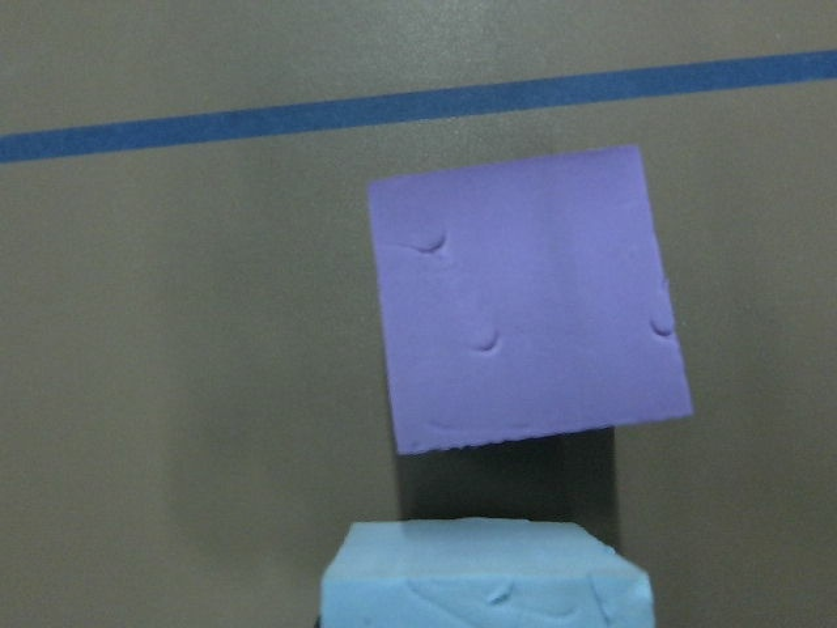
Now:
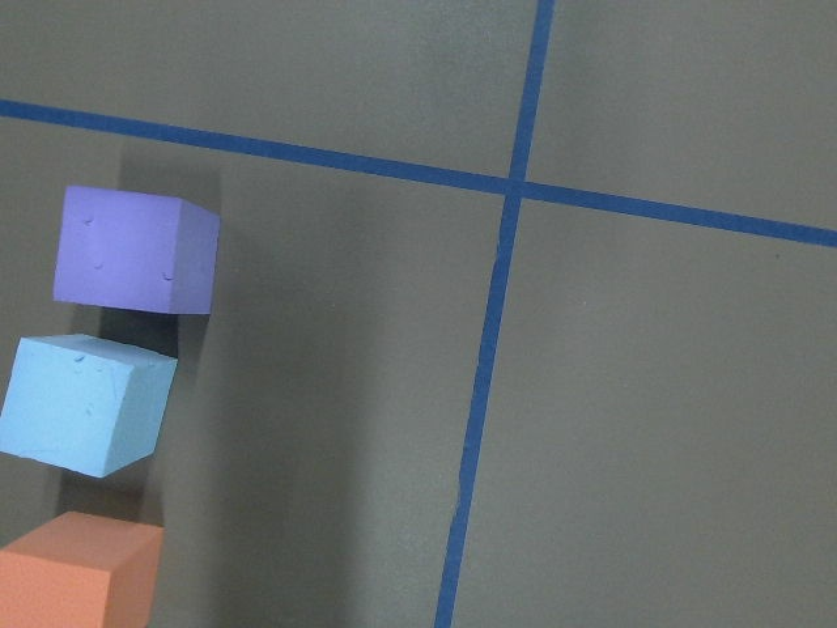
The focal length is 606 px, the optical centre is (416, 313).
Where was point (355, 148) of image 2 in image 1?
[779, 42]
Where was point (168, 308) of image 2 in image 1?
[687, 404]
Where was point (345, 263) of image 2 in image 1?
[836, 248]
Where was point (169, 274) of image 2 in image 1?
[664, 319]
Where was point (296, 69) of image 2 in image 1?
out of view
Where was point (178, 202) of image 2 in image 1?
[632, 152]
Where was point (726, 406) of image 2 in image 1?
out of view
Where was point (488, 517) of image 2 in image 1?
out of view
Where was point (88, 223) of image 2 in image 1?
[435, 250]
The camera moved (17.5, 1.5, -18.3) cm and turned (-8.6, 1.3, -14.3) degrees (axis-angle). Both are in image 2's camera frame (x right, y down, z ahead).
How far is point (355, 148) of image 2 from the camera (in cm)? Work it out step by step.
In image 1: (779, 42)
Lens distortion: small
Without the rotation = (779, 42) rotated by (8.6, -1.3, 14.3) degrees = (855, 36)
Shift in x = 855 - 355 = 500 px
Pixels from centre = 855 - 416 = 439 px
Depth = (focal length * move right - pixels from centre * move ahead) / shift = (606 * 17.5 - 439 * (-18.3)) / 500 = (10605 - (-8033.7)) / 500 = 18638.7 / 500 = 37.3 cm
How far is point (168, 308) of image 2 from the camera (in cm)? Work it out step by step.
In image 1: (687, 404)
Lens distortion: small
Without the rotation = (687, 404) rotated by (8.6, -1.3, 14.3) degrees = (647, 373)
Shift in x = 647 - 168 = 479 px
Pixels from centre = 647 - 416 = 231 px
Depth = (focal length * move right - pixels from centre * move ahead) / shift = (606 * 17.5 - 231 * (-18.3)) / 479 = (10605 - (-4227.3)) / 479 = 14832.3 / 479 = 31.0 cm
